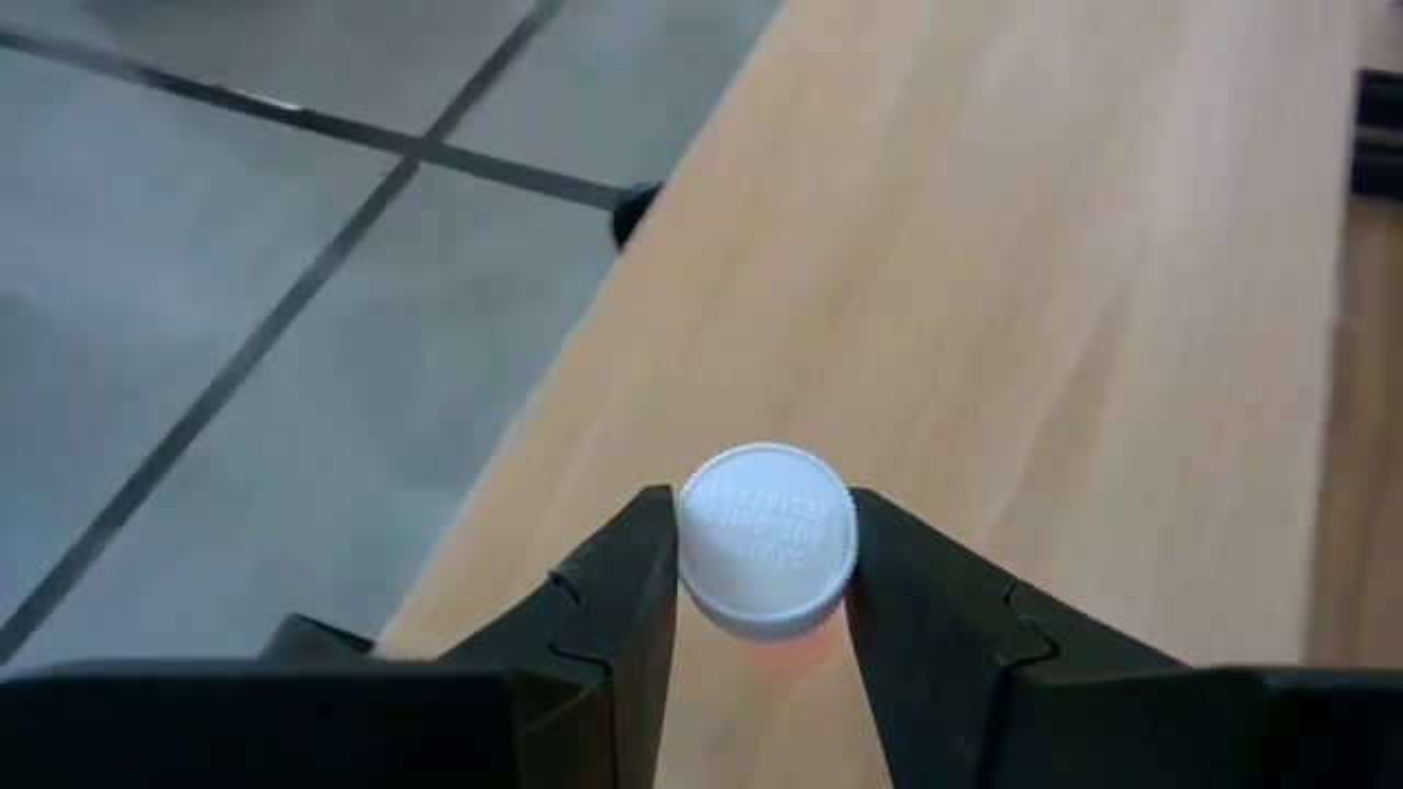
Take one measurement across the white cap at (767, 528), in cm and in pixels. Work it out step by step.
True span ~ 2.6 cm
Edge pixels: (767, 443), (767, 638)
Apparent span = 638 - 443 = 195 px
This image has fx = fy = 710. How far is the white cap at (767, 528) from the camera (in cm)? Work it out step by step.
Depth = focal length * true span / apparent span = 710 * 2.6 / 195 = 9.5 cm
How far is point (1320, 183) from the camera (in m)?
0.199
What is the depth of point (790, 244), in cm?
21.6
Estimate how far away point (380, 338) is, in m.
1.490
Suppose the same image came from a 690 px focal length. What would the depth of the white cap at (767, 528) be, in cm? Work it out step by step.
Depth = focal length * true span / apparent span = 690 * 2.6 / 195 = 9.2 cm
